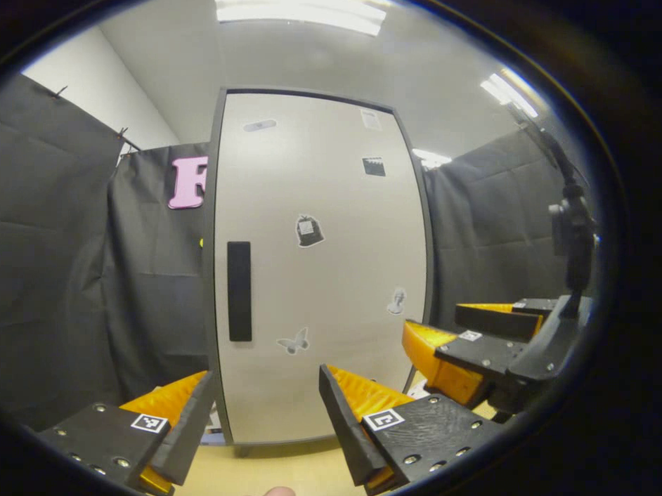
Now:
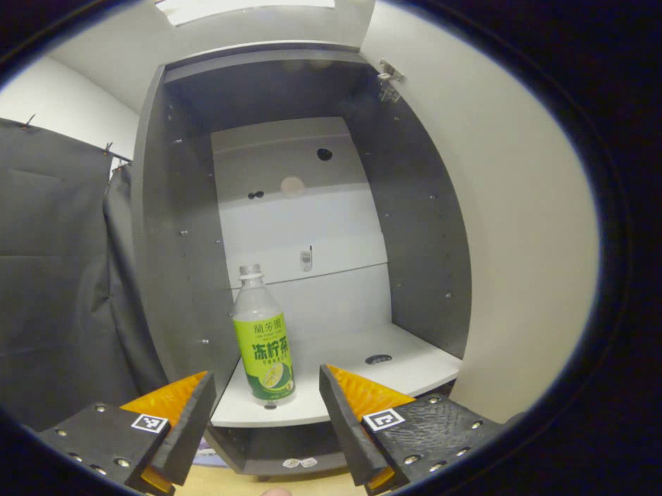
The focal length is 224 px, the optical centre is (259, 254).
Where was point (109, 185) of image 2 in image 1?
[116, 169]
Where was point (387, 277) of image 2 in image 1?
hidden
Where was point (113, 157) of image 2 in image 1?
[124, 143]
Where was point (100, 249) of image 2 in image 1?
[99, 230]
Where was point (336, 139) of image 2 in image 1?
hidden
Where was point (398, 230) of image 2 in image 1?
hidden
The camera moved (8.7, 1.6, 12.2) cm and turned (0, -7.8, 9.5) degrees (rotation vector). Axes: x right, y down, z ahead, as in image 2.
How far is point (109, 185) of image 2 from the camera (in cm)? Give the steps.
In image 1: (116, 169)
Lens distortion: too large to triangulate
Depth by eye: about 100.5 cm
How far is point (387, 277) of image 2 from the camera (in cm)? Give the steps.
In image 1: hidden, so can't triangulate
Depth by eye: about 47.0 cm
